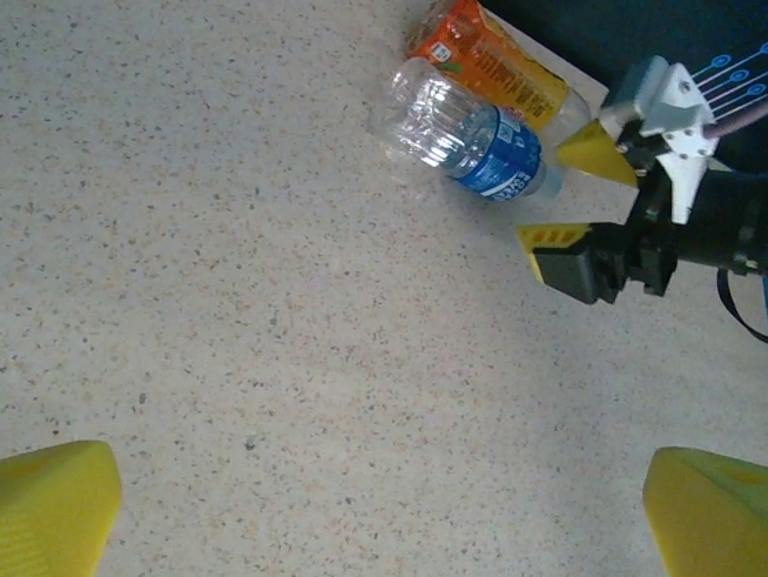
Operator: Camera view: the blue label at (508,165) left or right of the gripper?
Robot: Right.
Operator: What is the distance that the fingertips are from the blue-labelled bottle?
Robot: 12.0 inches.
Operator: Relative to the gripper, how far over to the left or right is the orange label at (475,53)?
Robot: Right by 2.8 inches.
Operator: how far do the fingers have to go forward to get to the blue label at (508,165)
Robot: 12.5 inches.
Operator: if the hand moves 20 inches straight ahead, does it still fall short of the orange label at (475,53)
Reply YES or NO.
Robot: NO.
